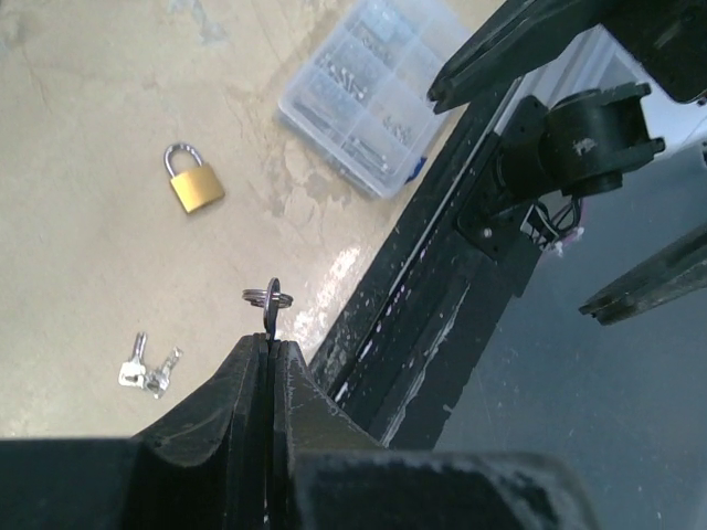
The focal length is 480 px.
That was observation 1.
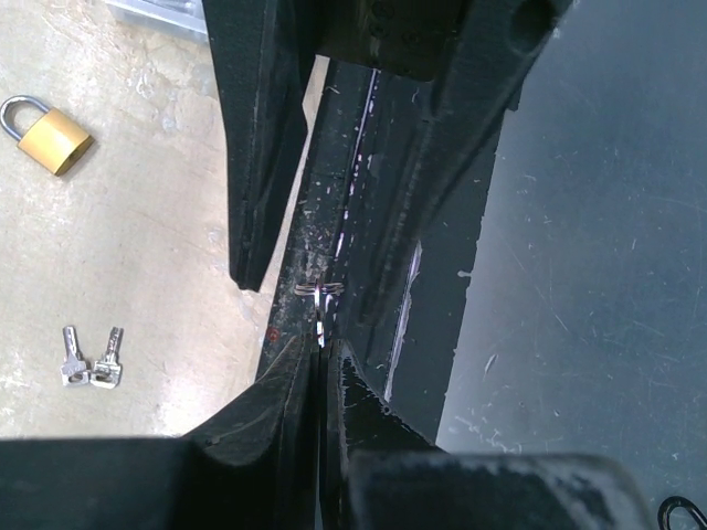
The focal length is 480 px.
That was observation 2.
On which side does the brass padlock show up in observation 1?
Left.
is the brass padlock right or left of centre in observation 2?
Left.
